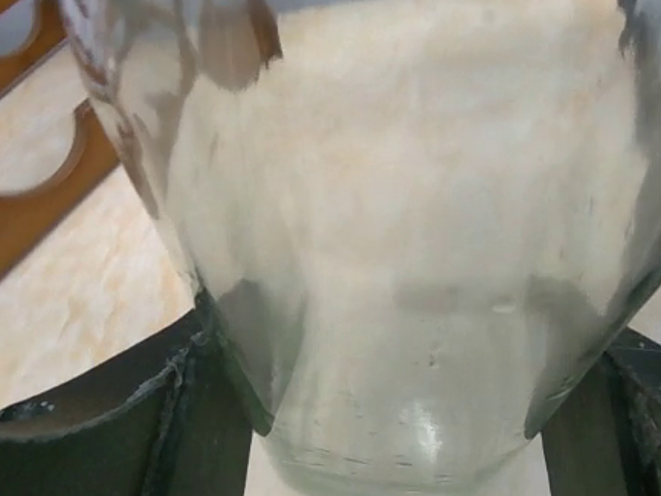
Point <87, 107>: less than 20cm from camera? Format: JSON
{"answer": false}
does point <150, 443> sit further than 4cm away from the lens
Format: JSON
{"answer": true}
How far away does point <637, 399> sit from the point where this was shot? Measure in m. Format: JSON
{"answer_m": 0.077}
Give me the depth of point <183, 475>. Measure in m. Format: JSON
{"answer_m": 0.088}
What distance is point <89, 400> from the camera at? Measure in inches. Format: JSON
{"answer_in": 3.2}
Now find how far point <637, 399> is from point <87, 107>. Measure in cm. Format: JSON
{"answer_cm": 42.1}
